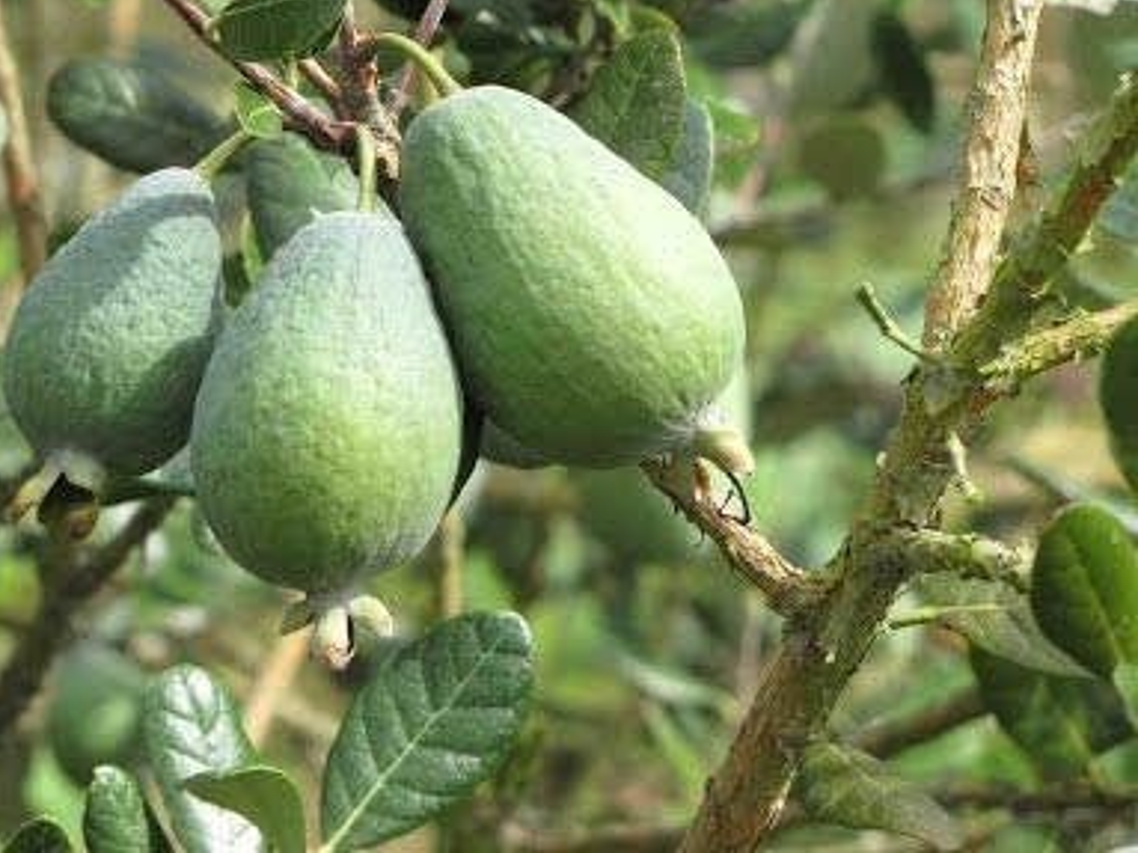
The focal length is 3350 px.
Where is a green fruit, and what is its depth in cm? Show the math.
Position in the image: (328, 420)
Edge pixels: (316, 646), (352, 212)
Size in the image = √((352 - 316)² + (646 - 212)²) = 435 px
Actual size ≈ 6.2 cm
Distance = focal length × actual size / size in the image = 3350 × 6.2 / 435 = 47.7 cm
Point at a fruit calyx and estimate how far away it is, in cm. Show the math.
Position in the image: (337, 622)
Edge pixels: (283, 628), (390, 619)
Size in the image = √((390 - 283)² + (628 - 619)²) = 107 px
Actual size ≈ 1.6 cm
Distance = focal length × actual size / size in the image = 3350 × 1.6 / 107 = 50.1 cm
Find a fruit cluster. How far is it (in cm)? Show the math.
Position in the image: (384, 349)
Edge pixels: (10, 408), (735, 289)
Size in the image = √((735 - 10)² + (408 - 289)²) = 735 px
Actual size ≈ 10.7 cm
Distance = focal length × actual size / size in the image = 3350 × 10.7 / 735 = 48.8 cm
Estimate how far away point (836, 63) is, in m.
0.867
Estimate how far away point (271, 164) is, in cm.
55.7
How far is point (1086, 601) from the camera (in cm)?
48.2
